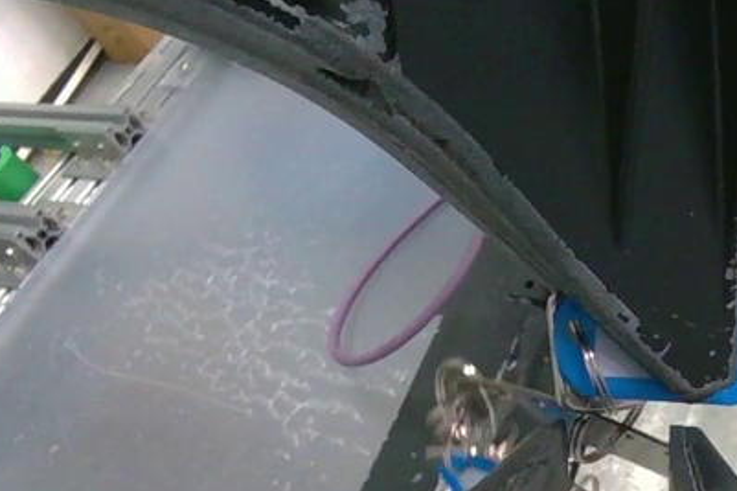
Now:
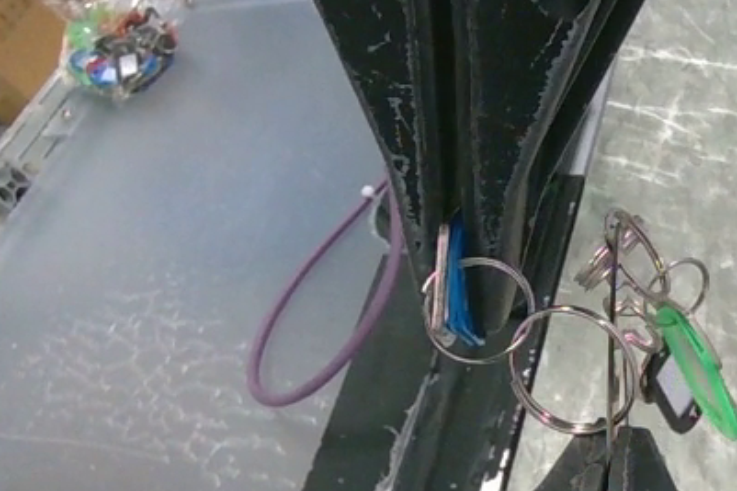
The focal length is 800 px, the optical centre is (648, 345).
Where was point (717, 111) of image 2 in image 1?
out of view
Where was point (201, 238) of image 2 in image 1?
[299, 200]
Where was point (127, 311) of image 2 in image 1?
[225, 265]
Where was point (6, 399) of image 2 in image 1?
[107, 337]
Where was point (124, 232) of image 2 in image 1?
[227, 187]
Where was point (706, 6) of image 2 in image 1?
out of view
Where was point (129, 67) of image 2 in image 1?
hidden
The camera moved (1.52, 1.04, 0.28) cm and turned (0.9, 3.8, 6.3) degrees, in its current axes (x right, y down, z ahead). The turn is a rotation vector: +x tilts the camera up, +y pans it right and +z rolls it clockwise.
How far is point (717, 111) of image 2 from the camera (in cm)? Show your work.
In image 1: out of view, so can't triangulate
Depth by eye ≈ 54.8 cm
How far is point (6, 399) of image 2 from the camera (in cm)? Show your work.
In image 1: (107, 337)
Lens distortion: too large to triangulate
Depth by eye ≈ 54.1 cm
